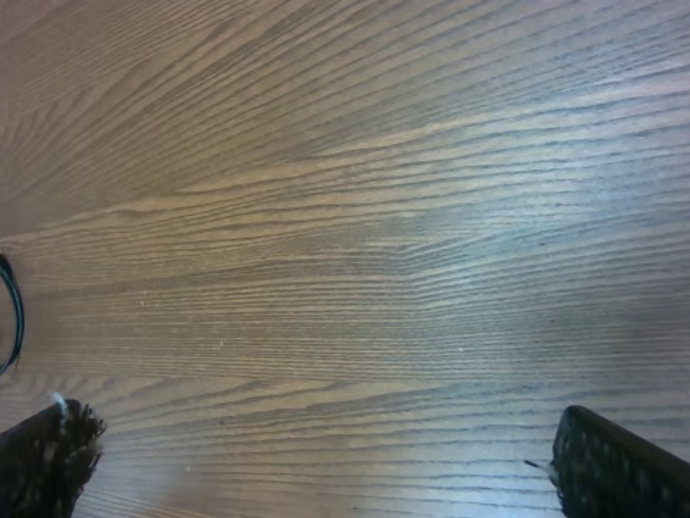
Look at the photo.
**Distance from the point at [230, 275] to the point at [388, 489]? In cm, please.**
19.7

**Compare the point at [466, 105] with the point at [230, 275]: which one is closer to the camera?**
point at [466, 105]

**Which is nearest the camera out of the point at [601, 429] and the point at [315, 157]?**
point at [601, 429]

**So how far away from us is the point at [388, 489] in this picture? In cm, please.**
32.2

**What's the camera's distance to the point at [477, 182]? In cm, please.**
28.2

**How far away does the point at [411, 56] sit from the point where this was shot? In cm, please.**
29.5

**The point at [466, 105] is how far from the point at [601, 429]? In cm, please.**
23.4

